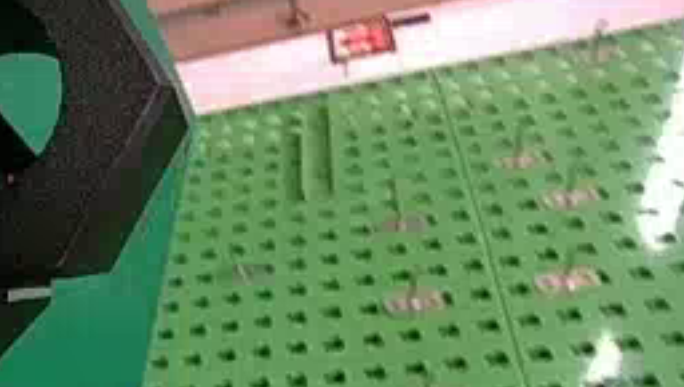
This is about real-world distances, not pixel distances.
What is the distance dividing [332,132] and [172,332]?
487mm

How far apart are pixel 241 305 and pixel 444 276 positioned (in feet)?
0.965

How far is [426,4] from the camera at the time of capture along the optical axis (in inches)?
69.17

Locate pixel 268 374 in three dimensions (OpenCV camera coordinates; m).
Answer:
(-0.097, 0.239, 0.739)

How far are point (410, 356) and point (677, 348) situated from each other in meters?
0.301

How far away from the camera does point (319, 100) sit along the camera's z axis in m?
1.202

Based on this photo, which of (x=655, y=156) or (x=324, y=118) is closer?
(x=655, y=156)

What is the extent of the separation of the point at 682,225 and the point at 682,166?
0.120m

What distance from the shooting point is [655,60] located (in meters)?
1.095

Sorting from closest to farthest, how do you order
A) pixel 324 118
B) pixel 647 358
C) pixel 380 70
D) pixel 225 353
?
pixel 647 358
pixel 225 353
pixel 324 118
pixel 380 70

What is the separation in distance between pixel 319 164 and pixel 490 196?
0.302 meters

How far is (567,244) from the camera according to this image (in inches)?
32.32

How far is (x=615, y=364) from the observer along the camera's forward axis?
682mm

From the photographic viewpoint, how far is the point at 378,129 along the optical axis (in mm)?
1089

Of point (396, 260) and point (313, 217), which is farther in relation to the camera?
point (313, 217)

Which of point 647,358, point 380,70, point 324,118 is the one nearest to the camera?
point 647,358

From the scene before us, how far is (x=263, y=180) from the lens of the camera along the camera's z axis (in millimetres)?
1036

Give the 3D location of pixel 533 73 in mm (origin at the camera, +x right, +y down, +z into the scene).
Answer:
(351, -221, 1133)

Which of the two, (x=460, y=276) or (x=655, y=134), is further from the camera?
(x=655, y=134)

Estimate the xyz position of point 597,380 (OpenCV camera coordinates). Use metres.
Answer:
(0.288, 0.214, 0.670)

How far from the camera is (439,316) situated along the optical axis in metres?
0.766

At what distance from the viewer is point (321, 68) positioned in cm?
154.2

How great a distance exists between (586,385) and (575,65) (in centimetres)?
66.1
